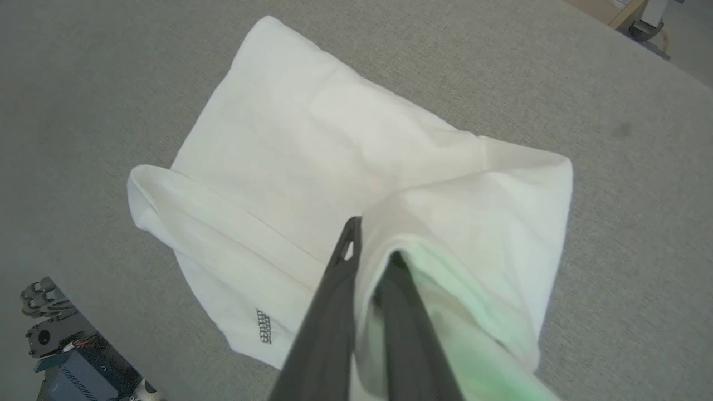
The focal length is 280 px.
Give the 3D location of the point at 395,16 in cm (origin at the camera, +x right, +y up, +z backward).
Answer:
(3.4, 15.8, -23.5)

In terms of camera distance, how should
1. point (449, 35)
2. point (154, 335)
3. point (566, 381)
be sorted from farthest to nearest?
1. point (449, 35)
2. point (154, 335)
3. point (566, 381)

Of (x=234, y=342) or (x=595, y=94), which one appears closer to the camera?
(x=234, y=342)

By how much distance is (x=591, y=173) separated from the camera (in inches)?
7.82

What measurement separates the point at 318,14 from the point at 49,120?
0.260 m

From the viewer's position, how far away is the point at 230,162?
205mm

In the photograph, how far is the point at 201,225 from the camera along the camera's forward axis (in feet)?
0.623

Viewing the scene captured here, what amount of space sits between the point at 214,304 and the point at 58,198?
6.72 inches

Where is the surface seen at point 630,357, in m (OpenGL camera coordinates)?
(0.181, -0.105, -0.171)

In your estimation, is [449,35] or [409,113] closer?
[409,113]

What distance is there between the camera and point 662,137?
0.206 meters

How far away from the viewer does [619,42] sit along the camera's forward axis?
0.759 feet

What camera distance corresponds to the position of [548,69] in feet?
0.720

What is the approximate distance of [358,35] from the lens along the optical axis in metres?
0.231

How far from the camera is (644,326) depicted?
175 mm

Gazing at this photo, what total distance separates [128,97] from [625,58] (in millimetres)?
431

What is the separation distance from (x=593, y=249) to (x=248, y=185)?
0.815ft

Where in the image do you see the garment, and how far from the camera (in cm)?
(334, 156), 19.7 cm
